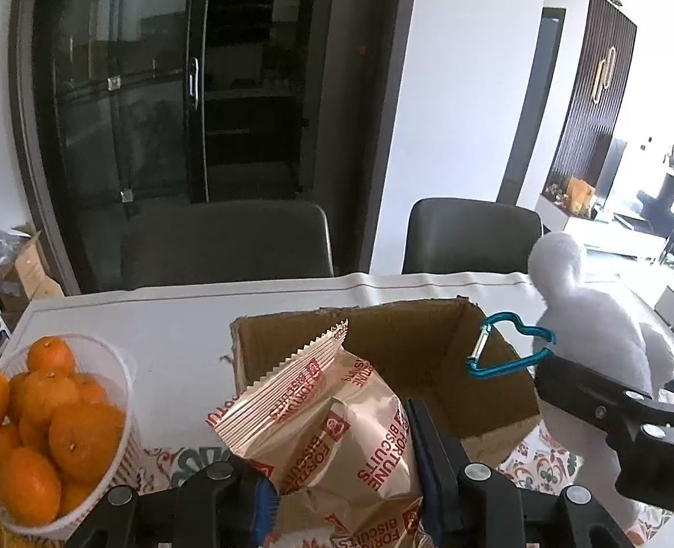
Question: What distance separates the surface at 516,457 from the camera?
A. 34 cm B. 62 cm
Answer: A.

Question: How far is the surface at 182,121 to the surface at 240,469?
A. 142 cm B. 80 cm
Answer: A.

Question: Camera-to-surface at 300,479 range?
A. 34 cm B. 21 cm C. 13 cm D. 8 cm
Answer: D.

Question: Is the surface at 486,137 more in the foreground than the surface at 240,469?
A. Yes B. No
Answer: B.

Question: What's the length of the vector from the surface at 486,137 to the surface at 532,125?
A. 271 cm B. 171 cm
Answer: B.

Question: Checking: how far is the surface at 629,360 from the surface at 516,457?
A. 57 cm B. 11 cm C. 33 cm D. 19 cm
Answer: C.

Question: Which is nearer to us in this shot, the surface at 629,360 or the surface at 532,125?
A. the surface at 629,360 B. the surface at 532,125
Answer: A.

